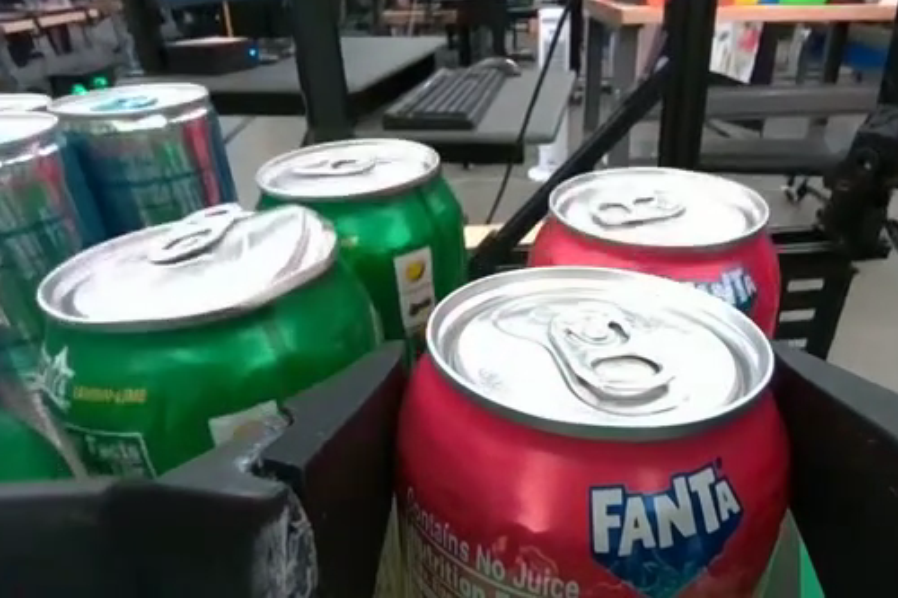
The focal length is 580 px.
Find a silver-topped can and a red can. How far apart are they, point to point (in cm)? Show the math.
Silver-topped can: pixel (24, 221), depth ≈ 17.2 cm
Red can: pixel (595, 446), depth ≈ 7.1 cm
Offset across the image ≈ 16.3 cm
Depth offset = 17.2 - 7.1 = 10.1 cm
Distance = √(offset across the image² + depth offset²) = √(16.3² + 10.1²) = 19.2 cm
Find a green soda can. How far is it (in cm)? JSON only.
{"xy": [370, 184], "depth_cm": 16.3}
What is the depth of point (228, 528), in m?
0.054
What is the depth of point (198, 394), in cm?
10.3
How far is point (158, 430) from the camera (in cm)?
10.2
